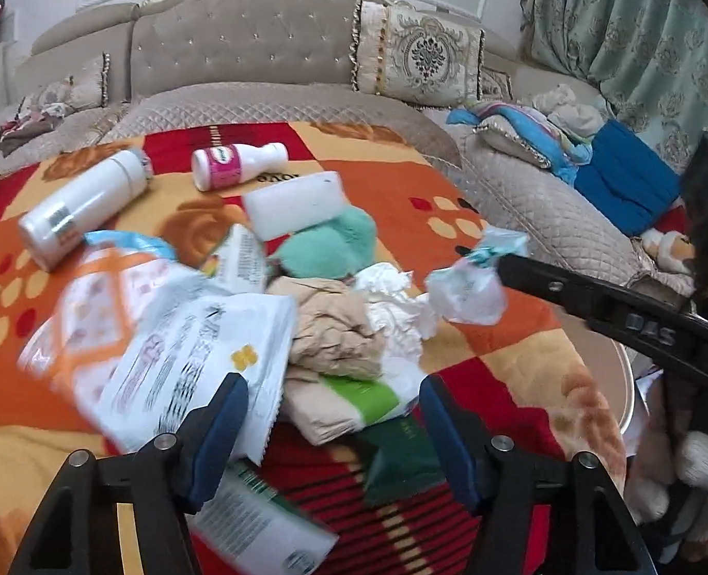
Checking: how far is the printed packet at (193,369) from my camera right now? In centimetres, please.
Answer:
11.5 cm.
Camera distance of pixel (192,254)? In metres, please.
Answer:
0.258 m.
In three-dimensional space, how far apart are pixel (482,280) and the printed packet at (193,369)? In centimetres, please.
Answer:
14.8 cm.
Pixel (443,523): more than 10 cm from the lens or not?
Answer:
Yes.
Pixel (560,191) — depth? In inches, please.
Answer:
33.8 in.
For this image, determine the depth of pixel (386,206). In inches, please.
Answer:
14.2 in.
